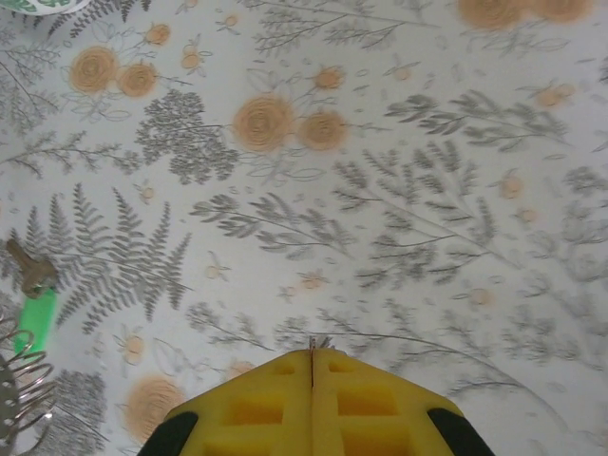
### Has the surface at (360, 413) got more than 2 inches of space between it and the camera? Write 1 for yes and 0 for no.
1

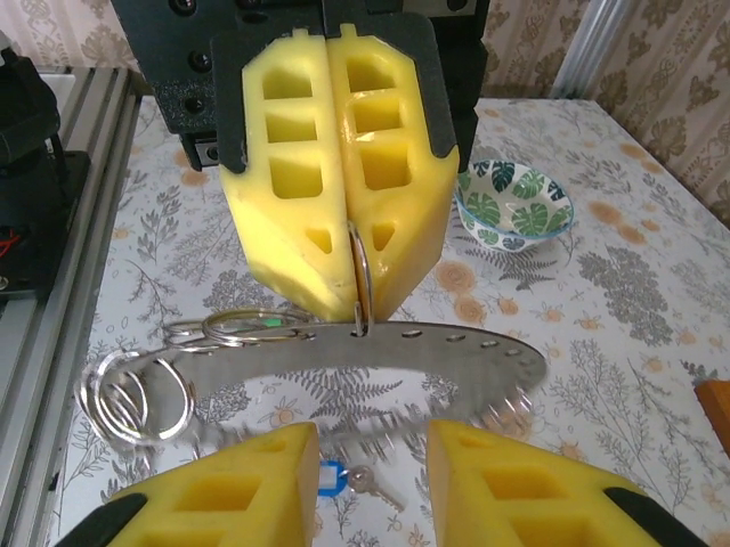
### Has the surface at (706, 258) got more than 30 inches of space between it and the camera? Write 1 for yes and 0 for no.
0

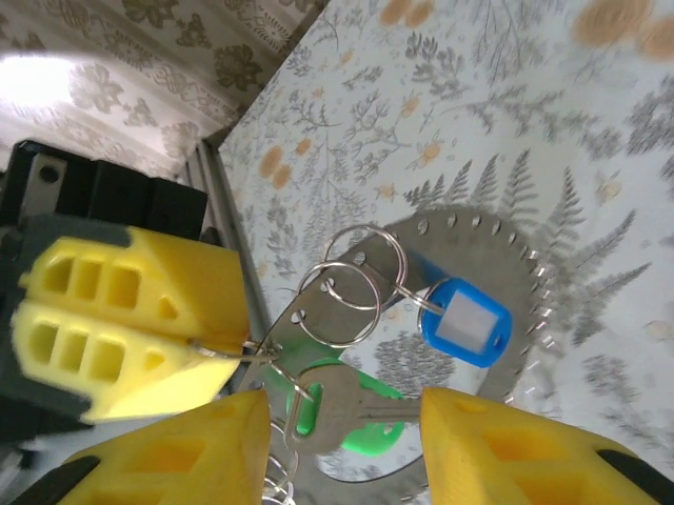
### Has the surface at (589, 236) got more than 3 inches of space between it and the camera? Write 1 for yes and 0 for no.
1

